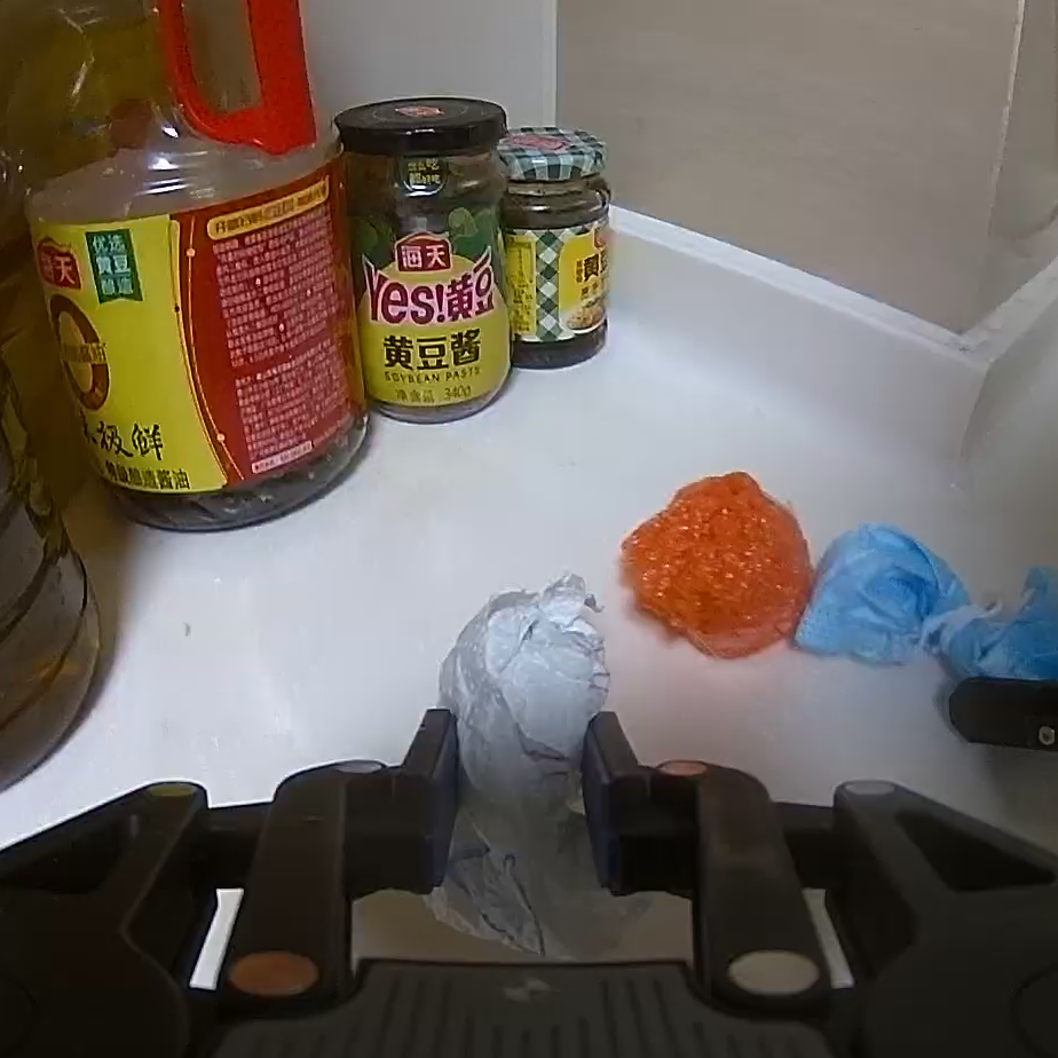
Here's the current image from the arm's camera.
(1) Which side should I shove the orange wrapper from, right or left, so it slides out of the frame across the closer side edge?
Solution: left
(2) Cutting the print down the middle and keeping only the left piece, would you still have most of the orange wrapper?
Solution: no
